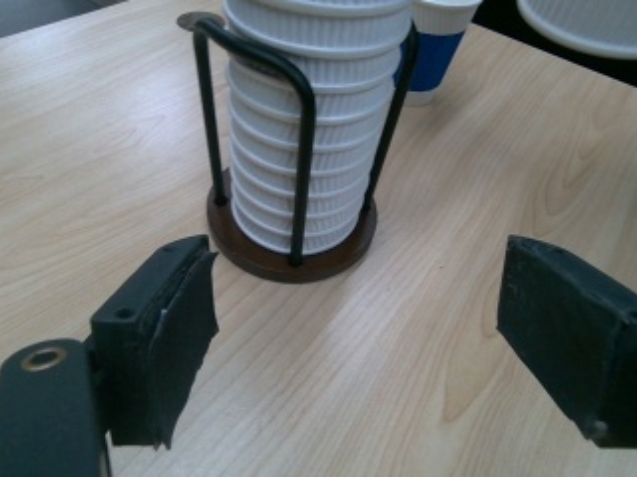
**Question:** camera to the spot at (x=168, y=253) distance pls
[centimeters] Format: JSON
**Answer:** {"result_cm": 8.7}

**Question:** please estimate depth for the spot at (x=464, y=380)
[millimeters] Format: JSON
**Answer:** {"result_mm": 223}

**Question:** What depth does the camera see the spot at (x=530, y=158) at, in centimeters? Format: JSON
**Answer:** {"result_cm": 35.9}

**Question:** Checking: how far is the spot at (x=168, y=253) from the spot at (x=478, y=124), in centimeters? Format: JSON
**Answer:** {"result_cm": 35.8}

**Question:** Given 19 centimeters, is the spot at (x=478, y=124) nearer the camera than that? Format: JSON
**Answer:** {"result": false}

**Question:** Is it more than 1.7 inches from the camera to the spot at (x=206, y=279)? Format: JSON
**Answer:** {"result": true}

